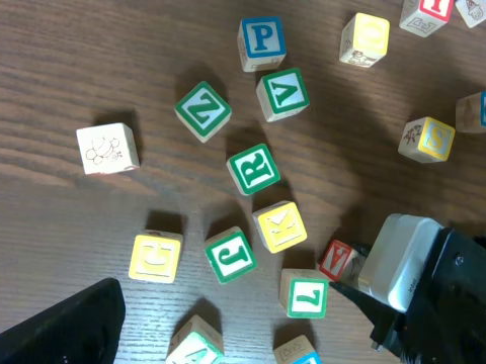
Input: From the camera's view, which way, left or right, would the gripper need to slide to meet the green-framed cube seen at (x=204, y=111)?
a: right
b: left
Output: b
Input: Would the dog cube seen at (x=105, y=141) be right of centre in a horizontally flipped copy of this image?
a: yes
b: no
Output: a
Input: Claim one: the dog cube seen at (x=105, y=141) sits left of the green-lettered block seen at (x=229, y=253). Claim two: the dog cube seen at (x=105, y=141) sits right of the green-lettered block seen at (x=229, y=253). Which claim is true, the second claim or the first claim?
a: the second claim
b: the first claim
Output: b
